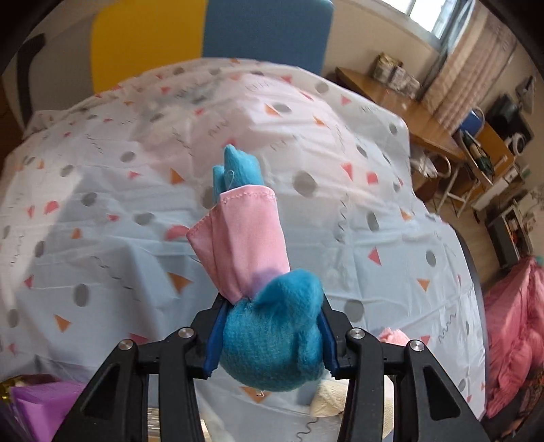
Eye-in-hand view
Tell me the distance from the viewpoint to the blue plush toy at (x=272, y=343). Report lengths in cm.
8.0 cm.
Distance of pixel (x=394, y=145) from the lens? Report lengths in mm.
440 mm.
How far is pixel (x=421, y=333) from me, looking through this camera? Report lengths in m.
0.235 m.
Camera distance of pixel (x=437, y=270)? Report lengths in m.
0.288 m.
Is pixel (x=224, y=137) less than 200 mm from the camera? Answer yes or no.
No.
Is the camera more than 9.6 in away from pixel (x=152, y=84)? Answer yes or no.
Yes.
